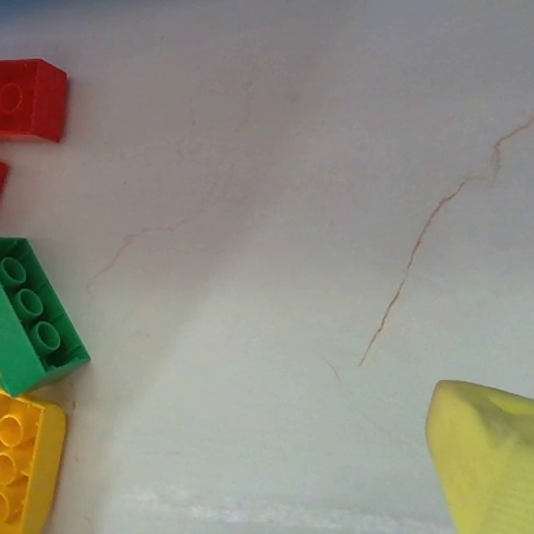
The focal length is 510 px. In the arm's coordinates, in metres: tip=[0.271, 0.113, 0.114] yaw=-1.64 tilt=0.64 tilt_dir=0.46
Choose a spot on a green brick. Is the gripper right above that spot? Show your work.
Green brick: at (34, 347)
Where the gripper would land: (297, 332)
Offset right in the picture ≈ -0.100 m
Offset up in the picture ≈ -0.009 m
Picture right, in the arm's axes = (cos(yaw), sin(yaw)) = (cos(-1.64), sin(-1.64)) = (-0.069, -0.998)
Picture up, in the arm's axes = (-sin(yaw), cos(yaw)) = (0.998, -0.069)
Move = offset right * picture right + offset up * picture up = -0.100 * (-0.069, -0.998) + (-0.009) * (0.998, -0.069) = (-0.002, 0.100) m
Target = tip + move = (0.271, 0.113) + (-0.002, 0.100) = (0.269, 0.213) m
Length of the move = sqrt((-0.002)^2 + 0.100^2) = 0.100 m
Lined up (within 0.02 m)? 0.100 >= 0.02, so no
